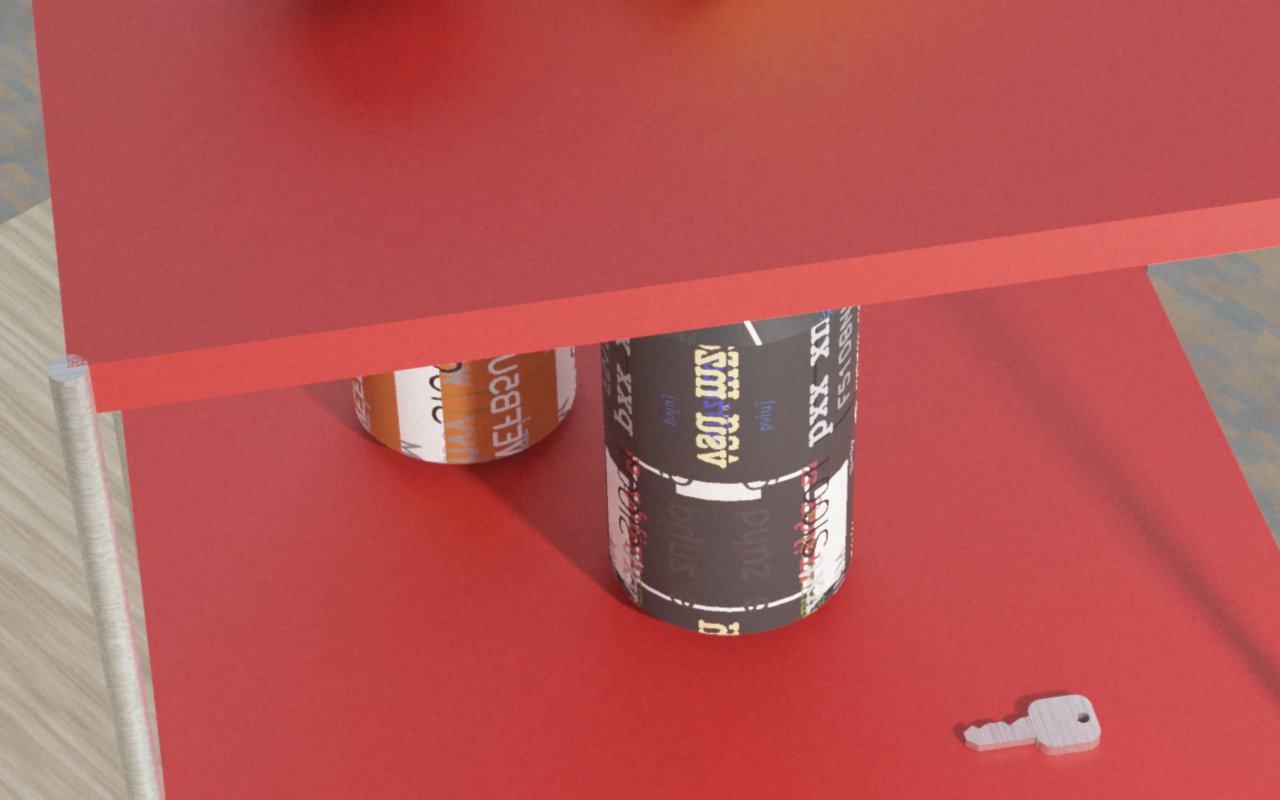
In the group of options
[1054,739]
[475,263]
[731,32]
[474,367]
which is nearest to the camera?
[475,263]

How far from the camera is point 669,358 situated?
914 millimetres

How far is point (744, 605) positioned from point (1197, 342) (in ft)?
5.190

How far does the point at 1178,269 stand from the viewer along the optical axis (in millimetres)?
2567

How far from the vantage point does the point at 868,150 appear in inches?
29.56

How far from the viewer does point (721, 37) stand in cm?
78.4

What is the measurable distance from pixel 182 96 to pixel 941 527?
33.7 centimetres

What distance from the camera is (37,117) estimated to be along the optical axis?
2.741 m

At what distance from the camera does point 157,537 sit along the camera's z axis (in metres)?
1.025

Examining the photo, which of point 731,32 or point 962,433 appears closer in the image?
point 731,32

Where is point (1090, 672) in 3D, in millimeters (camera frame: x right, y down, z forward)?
(132, 80, 975)

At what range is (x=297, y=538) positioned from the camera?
3.359 ft

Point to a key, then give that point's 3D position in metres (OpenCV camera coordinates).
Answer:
(1043, 728), at (0.115, 0.094, 0.954)

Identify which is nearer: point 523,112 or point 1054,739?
point 523,112

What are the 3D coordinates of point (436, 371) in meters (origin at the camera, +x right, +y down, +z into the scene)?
(-0.062, -0.009, 1.013)

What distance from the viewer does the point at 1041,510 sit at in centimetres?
102.6

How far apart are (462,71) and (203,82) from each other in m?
0.060

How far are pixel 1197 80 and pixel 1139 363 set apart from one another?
316 millimetres
